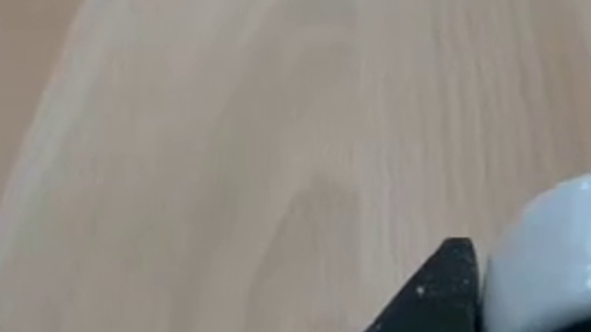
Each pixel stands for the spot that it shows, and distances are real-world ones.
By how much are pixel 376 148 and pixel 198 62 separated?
5.6 cm

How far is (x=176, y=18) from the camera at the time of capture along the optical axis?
217 mm

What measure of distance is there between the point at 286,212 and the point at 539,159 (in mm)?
77

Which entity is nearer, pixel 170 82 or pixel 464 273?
pixel 464 273

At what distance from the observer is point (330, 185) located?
0.184 metres

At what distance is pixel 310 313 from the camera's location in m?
0.160

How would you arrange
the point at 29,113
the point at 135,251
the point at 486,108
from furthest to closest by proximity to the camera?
the point at 29,113 > the point at 486,108 > the point at 135,251

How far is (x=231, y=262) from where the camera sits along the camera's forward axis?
166 mm

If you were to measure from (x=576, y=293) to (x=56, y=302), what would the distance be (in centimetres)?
11.5

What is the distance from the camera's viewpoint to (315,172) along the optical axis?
0.187 m

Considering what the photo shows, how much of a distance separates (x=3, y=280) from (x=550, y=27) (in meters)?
0.185

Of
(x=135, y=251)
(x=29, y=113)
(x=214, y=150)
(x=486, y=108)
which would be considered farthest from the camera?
(x=29, y=113)

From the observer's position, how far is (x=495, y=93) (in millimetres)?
215

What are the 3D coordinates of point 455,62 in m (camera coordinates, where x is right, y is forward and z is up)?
(0.051, 0.223, 0.033)

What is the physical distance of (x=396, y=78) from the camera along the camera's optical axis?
21.4 centimetres

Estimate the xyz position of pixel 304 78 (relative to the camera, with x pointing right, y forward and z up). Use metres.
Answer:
(0.003, 0.209, 0.025)

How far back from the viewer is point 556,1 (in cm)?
25.4

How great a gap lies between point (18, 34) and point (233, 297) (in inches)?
11.96

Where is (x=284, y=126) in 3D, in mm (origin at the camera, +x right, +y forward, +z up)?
(-2, 196, 11)

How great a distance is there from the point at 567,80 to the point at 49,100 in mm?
154

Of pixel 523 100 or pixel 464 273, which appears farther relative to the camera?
pixel 523 100

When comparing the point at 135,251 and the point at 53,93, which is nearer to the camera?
the point at 135,251

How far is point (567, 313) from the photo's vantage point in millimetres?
74
